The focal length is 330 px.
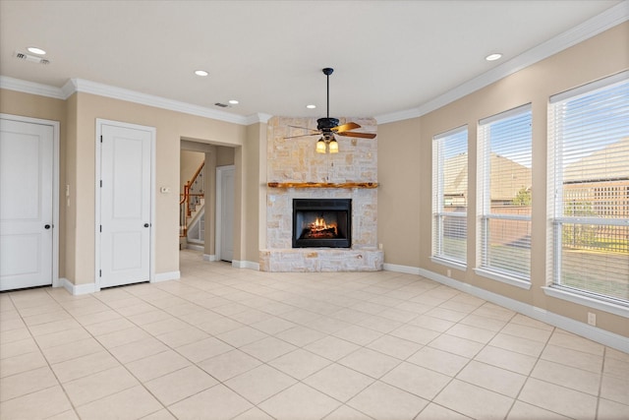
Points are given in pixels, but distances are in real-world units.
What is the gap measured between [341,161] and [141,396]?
5273 mm

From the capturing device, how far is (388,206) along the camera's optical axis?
6574mm

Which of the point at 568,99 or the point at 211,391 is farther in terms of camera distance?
the point at 568,99

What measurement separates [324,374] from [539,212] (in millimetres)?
2989

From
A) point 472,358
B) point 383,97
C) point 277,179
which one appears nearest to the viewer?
point 472,358

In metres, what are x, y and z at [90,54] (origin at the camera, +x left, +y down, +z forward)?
(2.65, -1.84, 3.96)

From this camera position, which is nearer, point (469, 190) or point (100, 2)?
point (100, 2)

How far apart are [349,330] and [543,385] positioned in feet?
5.56

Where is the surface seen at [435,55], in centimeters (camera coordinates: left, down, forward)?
(-143, -182, 393)

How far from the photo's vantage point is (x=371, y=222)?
6.77 meters

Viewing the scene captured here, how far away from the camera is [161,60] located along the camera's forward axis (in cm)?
411

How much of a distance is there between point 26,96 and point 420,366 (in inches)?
247

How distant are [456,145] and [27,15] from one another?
5544mm

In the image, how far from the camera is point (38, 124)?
16.6 feet

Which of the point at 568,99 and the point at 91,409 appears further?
the point at 568,99

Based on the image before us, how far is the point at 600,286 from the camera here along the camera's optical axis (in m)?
3.24

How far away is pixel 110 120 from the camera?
511 cm

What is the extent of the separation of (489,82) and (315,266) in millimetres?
4155

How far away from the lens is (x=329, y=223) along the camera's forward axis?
7.03 meters

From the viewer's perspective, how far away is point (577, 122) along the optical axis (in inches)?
135

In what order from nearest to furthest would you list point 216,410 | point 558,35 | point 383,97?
1. point 216,410
2. point 558,35
3. point 383,97

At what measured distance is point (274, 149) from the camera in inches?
265

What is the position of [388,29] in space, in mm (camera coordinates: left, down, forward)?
(-740, -1805, 3334)
